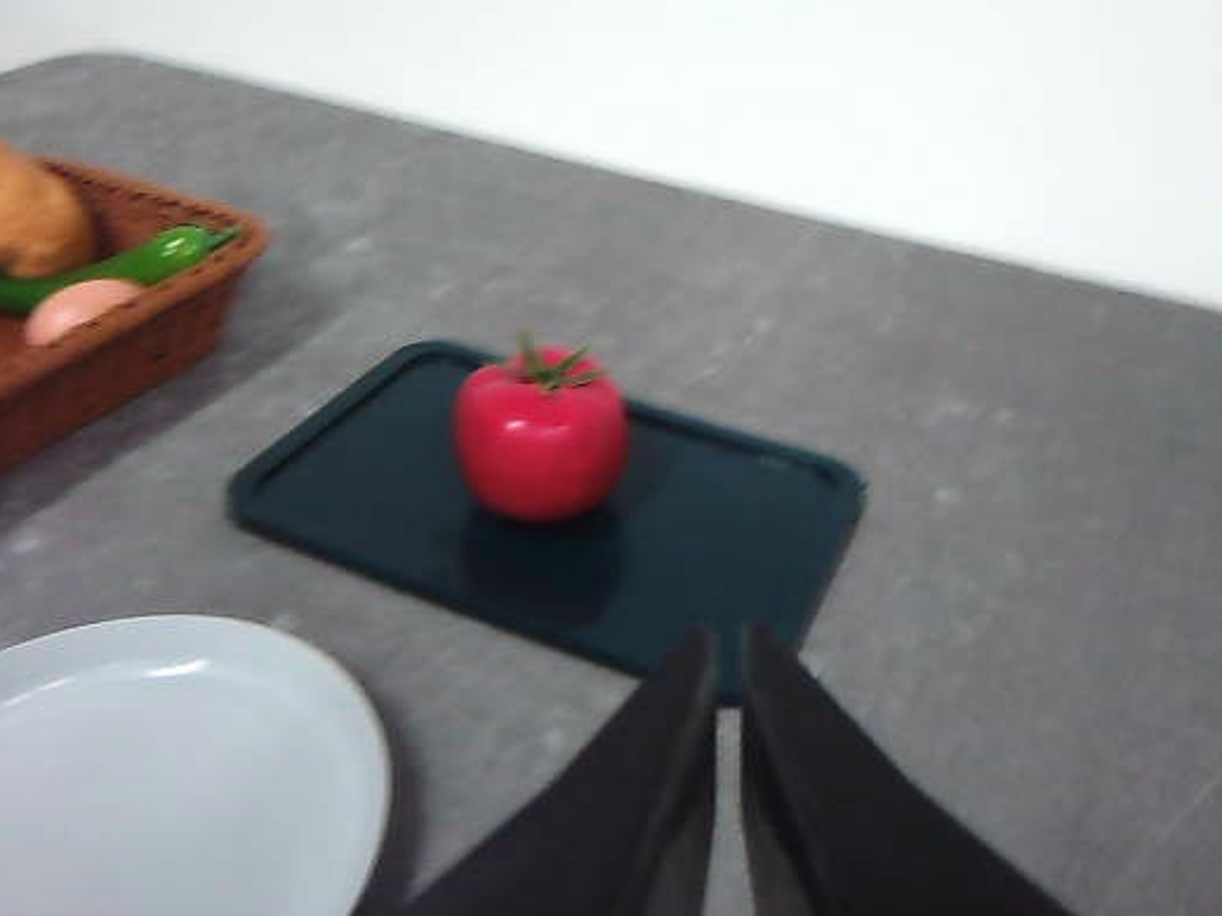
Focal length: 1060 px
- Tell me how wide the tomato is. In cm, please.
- about 7.5 cm
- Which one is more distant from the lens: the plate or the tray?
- the tray
